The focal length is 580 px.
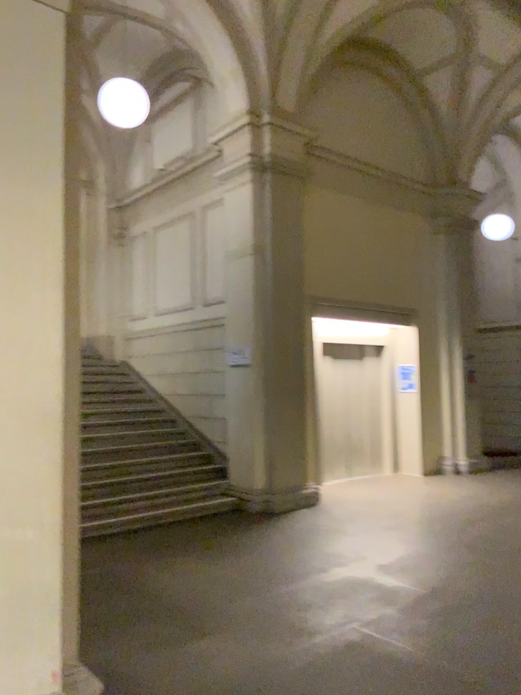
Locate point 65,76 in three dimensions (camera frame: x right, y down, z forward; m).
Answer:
(-0.85, -1.16, 2.49)

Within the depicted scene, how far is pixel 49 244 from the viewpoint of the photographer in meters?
2.38

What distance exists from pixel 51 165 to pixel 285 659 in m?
2.73

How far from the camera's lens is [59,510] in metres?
2.33

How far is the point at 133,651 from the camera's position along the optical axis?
3.20m

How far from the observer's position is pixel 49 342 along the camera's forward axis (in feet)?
7.73

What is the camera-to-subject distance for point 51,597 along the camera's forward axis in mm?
2318

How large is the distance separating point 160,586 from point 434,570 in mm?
2114

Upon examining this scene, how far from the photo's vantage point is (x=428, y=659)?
10.2ft

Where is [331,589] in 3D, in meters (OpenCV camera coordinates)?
(0.50, 1.75, 4.13)

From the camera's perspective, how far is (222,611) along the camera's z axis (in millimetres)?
3756

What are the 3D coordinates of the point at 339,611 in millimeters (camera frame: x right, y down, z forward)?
(507, 1731, 3758)

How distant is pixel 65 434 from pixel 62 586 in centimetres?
62

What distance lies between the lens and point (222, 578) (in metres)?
4.34

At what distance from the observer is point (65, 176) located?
96.3 inches
